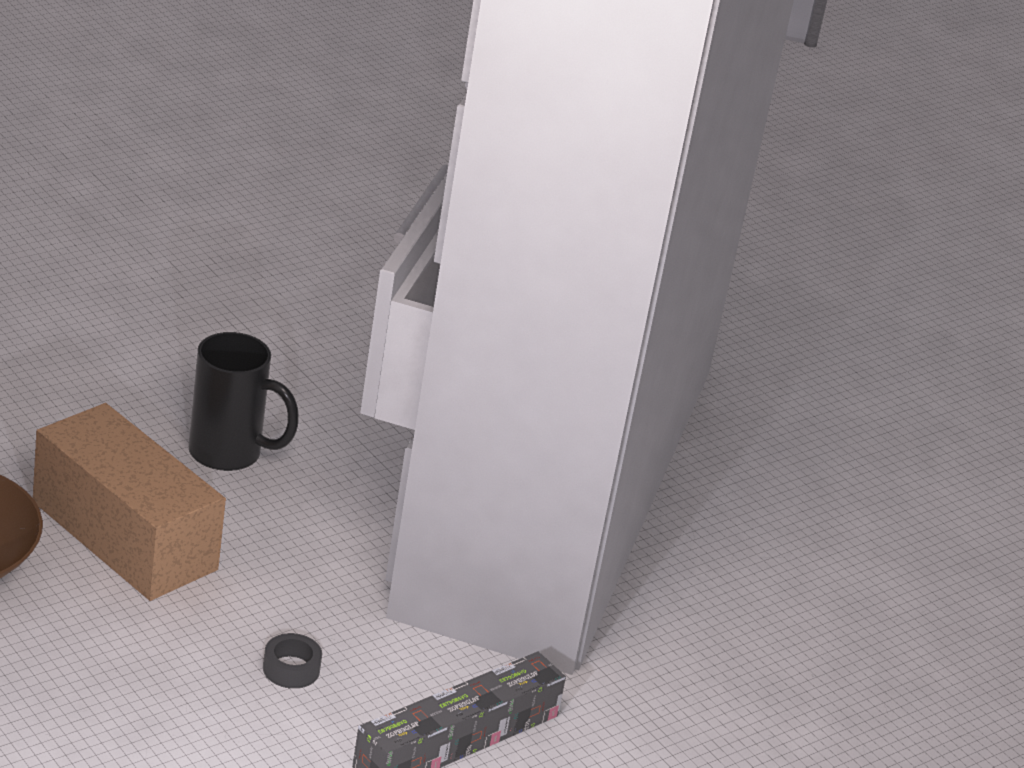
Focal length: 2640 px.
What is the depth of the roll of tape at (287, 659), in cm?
208.4
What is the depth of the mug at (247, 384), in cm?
236.4
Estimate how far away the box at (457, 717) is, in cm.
213.5
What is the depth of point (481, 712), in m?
2.08
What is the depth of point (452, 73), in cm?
306.0
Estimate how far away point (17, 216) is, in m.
2.67
